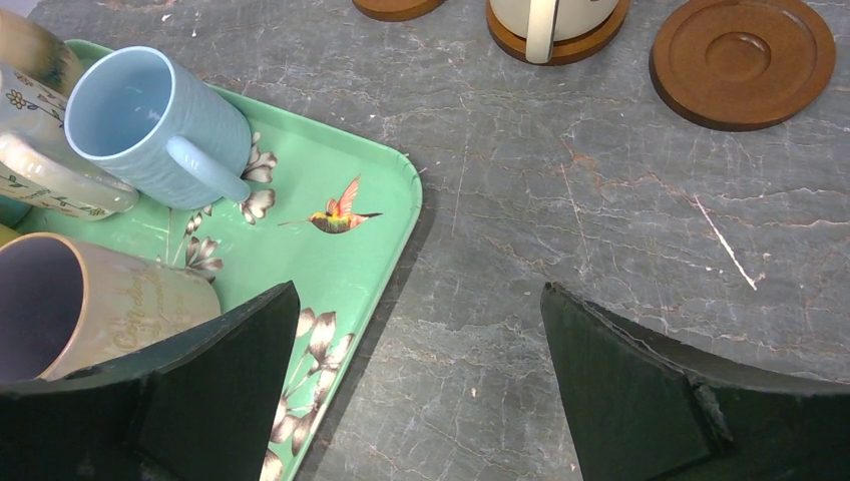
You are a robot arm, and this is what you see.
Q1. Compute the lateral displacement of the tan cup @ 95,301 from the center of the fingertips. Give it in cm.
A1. Left 16.9 centimeters.

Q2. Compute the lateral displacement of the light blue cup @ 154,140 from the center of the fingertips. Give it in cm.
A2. Left 17.7 centimeters.

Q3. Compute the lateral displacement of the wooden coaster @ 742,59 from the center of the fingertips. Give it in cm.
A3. Right 22.4 centimeters.

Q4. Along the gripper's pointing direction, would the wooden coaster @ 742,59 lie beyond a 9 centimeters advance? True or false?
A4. True.

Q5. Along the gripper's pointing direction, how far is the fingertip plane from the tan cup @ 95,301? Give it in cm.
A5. 3.6 centimeters.

